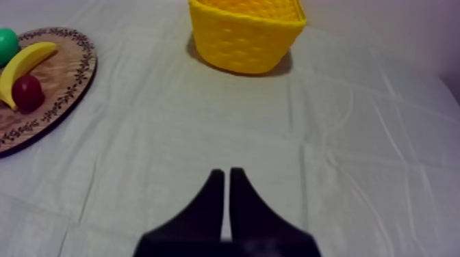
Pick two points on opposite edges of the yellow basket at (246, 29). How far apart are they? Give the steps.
Actual size ~ 15.3 cm
Edges: (194, 36), (296, 36)
Size in pixels = 296 - 194 = 102 px
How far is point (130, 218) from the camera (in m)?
0.242
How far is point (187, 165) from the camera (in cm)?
29.7
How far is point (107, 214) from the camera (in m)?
0.238
